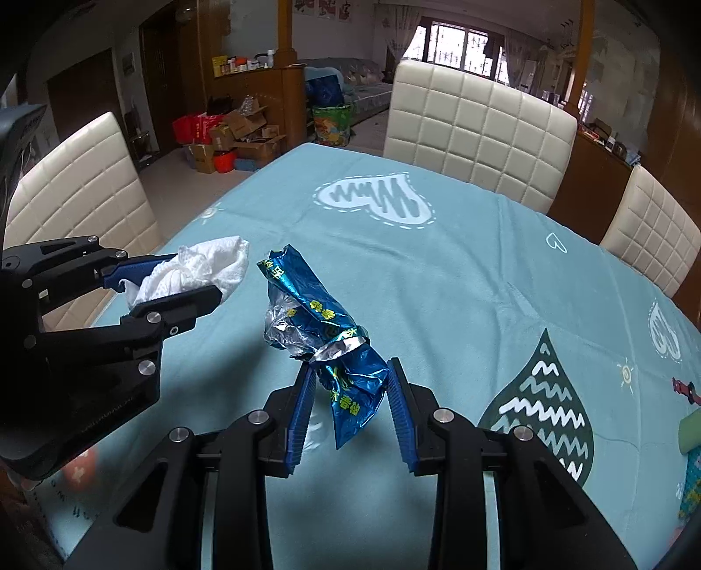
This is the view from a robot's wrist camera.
- At what distance from the camera does point x=246, y=322 appear? Report lengths in millimeters. Roughly is fine. Tell me briefly.
- Maybe 225 millimetres.
- If I drew a straight line from point x=246, y=322 to point x=488, y=345, how long would it be? Report lengths in millimeters. Roughly is fine. Tell me briefly.
- 217 millimetres
- Is point x=458, y=397 located more distant from the camera compared to point x=545, y=197? Yes or no?
- no
- Estimate how far from the lens point x=275, y=408 is. Report lengths in millimeters. Roughly is fine. Tell me briefly.
- 81 millimetres or so.
- Are the camera and point x=488, y=345 more than 100 millimetres apart? Yes or no?
- yes
- Not the pixel distance, the real one: how far is point x=458, y=397 from point x=322, y=512? Report lengths in millimeters. Roughly is fine. Tell me briefly.
- Somewhere around 133 millimetres.
- Can you estimate how far point x=545, y=197 is from point x=460, y=312? Report lengths in millimeters. Roughly is fine. Tell me briefly.
- roughly 425 millimetres
- Is it point x=460, y=312 or point x=322, y=512 that's farther from the camera? Tell me briefly.
- Point x=460, y=312, I'd say.
